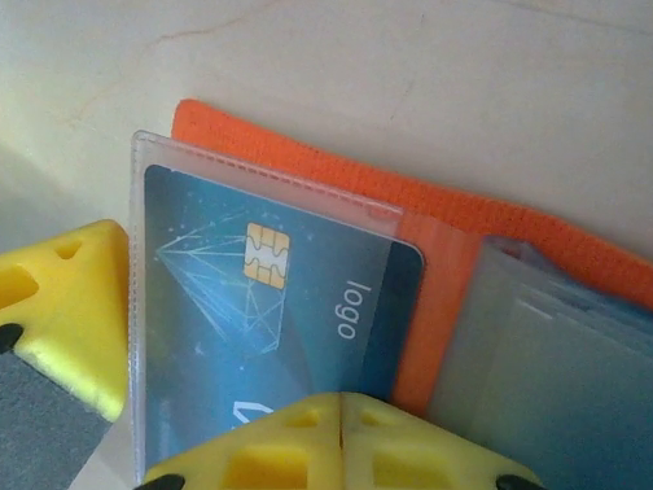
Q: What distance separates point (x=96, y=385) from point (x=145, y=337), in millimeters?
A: About 15 mm, straight-line.
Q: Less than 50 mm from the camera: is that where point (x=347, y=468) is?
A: No
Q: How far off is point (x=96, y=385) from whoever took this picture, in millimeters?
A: 101 mm.
